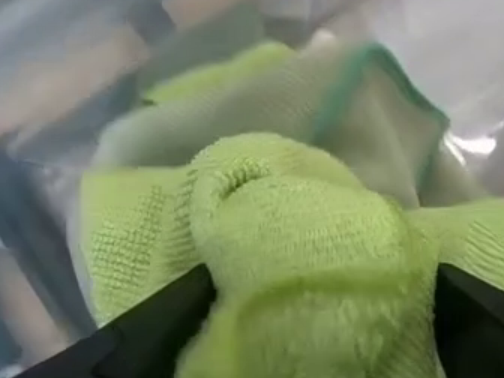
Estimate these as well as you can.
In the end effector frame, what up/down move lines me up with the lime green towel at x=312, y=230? 18 mm up.
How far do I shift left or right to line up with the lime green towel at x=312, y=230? 5 mm to the left.
